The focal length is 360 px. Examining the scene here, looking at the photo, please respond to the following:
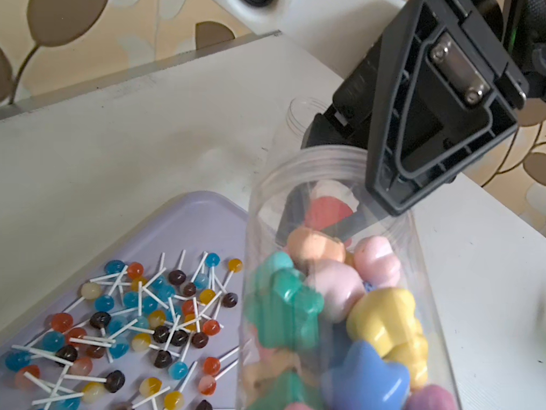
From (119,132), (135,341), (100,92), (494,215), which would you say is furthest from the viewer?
(494,215)

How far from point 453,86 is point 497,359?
1.374ft

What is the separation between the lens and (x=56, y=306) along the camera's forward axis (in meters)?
0.352

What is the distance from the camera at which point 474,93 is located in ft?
0.462

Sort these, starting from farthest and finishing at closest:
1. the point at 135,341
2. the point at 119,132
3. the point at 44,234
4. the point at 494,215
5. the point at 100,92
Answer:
the point at 494,215 > the point at 100,92 > the point at 119,132 > the point at 44,234 > the point at 135,341

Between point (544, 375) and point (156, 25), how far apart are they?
72.8cm

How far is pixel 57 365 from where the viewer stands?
324 mm

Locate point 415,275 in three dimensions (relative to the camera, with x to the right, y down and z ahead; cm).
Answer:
(4.6, 2.1, 10.8)

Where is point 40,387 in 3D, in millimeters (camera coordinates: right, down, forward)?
(-166, 130, 313)

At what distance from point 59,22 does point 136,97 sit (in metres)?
0.100

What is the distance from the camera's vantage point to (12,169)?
43.8 centimetres

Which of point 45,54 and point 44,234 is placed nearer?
point 44,234

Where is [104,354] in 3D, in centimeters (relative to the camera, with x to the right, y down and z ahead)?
(-13.3, 11.8, 33.7)

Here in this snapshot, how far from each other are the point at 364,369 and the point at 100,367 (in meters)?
0.304

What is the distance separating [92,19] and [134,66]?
3.54 inches

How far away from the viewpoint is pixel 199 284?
1.270 ft

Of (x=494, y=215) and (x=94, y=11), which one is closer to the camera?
(x=94, y=11)

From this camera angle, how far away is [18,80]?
19.92 inches

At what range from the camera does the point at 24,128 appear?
47.4 cm

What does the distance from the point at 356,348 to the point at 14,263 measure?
372 mm

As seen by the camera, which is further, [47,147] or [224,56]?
[224,56]

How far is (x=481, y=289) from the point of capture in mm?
480

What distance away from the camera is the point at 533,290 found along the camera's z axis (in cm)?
50.5
